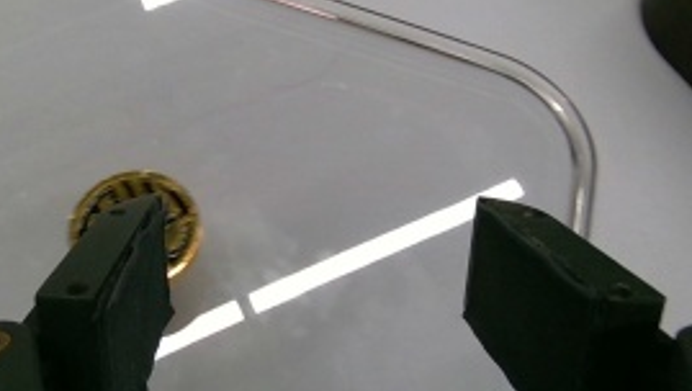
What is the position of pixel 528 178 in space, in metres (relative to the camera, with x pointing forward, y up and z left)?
(0.204, 0.006, -0.062)

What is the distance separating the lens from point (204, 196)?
180mm

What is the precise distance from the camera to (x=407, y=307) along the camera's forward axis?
0.175 metres

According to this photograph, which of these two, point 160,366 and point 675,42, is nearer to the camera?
point 160,366

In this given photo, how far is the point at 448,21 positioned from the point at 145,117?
0.413 feet

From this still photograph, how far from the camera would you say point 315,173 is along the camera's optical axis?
0.190 m

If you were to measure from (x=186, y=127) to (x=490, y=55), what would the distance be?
0.120 m

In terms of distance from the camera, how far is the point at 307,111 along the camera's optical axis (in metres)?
0.201

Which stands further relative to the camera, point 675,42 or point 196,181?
point 675,42

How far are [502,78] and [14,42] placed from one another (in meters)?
0.186

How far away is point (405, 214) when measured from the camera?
189 millimetres

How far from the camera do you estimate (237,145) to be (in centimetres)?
19.1

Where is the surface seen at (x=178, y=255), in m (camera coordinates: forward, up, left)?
(0.142, -0.016, 0.044)

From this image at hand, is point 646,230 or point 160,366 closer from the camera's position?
point 160,366

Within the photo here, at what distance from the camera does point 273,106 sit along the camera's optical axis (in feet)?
0.656

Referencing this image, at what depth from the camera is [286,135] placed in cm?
19.6

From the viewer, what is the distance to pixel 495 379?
0.559 ft

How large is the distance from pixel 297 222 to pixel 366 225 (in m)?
0.023

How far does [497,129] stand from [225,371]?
128 mm

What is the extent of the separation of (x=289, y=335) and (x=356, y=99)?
0.296 ft

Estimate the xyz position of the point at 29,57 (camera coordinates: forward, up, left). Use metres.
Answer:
(0.194, 0.051, 0.117)
